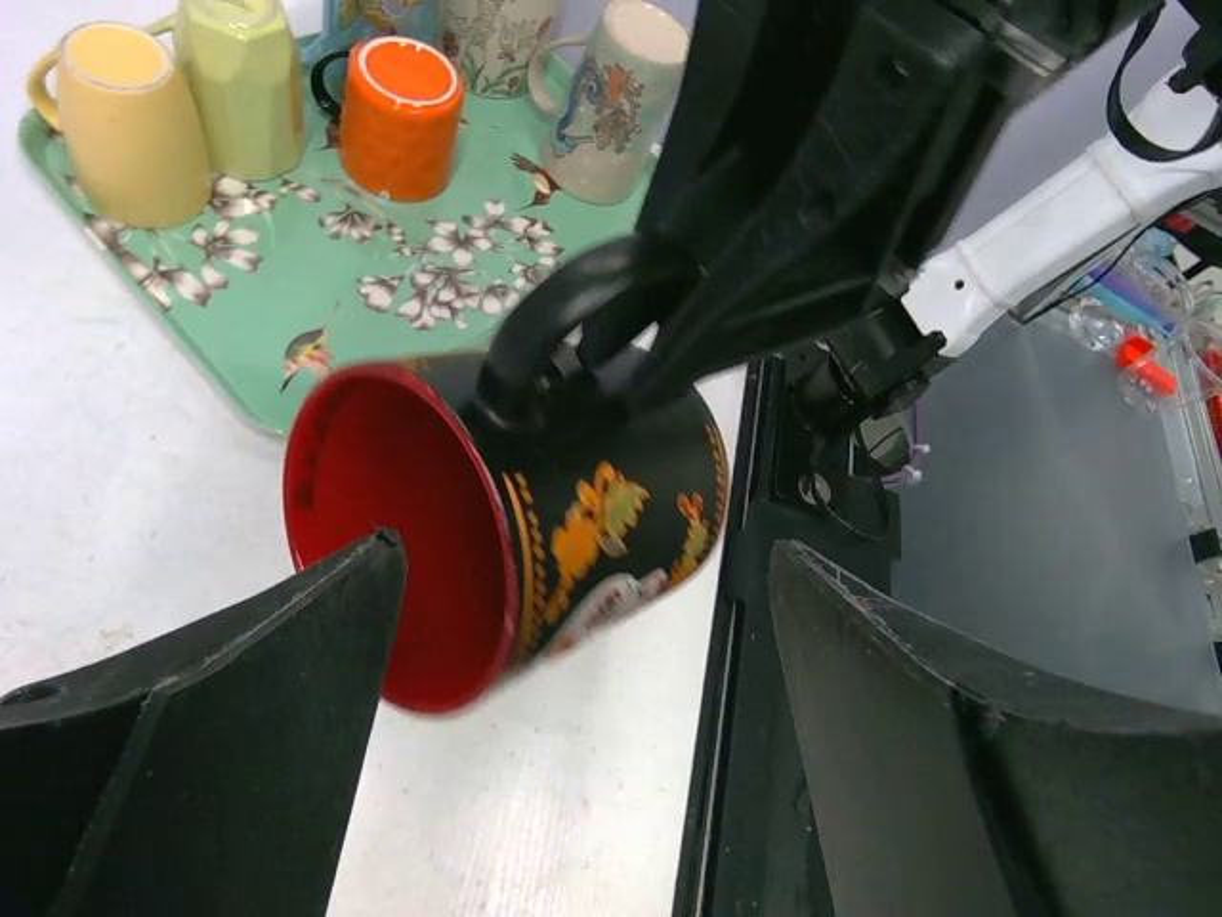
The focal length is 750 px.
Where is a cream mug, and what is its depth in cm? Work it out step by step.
Pixel: (125, 115)
Endpoints: (66, 142), (193, 106)
Apparent size = √((193 − 66)² + (142 − 106)²) = 132 px
Physical size ≈ 7.7 cm
Distance from the camera = focal length × physical size ÷ apparent size = 750 × 7.7 ÷ 132 = 43.8 cm
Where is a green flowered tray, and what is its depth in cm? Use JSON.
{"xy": [302, 276], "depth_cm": 53.2}
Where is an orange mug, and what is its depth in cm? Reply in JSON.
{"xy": [401, 113], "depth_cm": 52.0}
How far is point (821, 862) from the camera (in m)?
0.485
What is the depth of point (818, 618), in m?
0.113
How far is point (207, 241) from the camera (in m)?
0.517
